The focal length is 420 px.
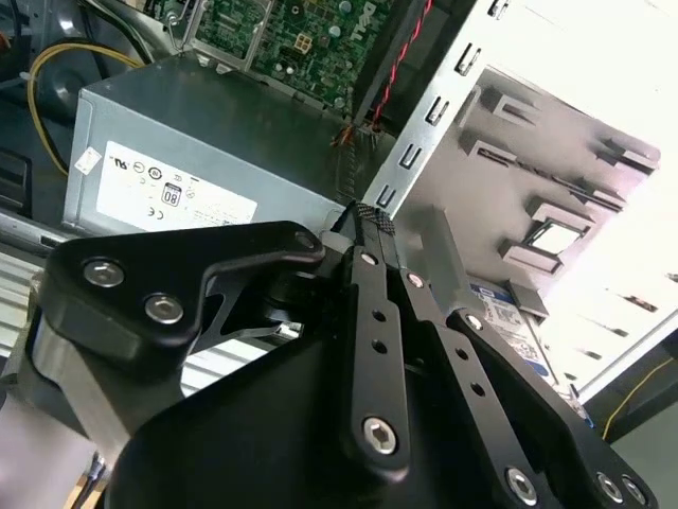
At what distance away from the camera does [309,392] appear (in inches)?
3.07

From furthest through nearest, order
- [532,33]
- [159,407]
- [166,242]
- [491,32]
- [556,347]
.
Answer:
[556,347]
[532,33]
[491,32]
[166,242]
[159,407]

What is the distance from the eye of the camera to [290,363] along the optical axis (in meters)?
0.08

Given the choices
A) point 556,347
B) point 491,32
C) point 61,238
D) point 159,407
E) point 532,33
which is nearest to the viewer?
point 159,407

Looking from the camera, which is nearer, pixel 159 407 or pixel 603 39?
pixel 159 407

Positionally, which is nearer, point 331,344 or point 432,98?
point 331,344

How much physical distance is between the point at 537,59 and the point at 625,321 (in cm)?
30.4

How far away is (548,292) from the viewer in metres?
0.42

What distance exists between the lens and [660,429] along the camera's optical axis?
5.567 feet

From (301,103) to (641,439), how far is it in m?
2.13

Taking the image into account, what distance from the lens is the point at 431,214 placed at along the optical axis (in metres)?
0.38

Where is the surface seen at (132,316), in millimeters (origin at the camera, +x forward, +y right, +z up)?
(69, -34, -11)

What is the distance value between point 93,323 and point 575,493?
3.66 inches

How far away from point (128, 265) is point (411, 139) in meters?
0.13

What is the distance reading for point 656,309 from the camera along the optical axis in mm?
440

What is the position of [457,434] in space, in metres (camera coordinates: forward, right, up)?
(0.079, 0.023, -0.034)

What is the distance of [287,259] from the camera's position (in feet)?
0.35

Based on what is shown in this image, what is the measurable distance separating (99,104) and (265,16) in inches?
5.63

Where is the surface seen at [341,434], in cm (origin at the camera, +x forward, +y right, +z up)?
(6.4, 0.1, -2.8)

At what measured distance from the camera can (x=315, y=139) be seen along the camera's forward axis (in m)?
0.27

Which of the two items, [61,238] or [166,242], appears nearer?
[166,242]

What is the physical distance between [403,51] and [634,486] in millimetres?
156

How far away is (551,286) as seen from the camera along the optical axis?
1.376 feet
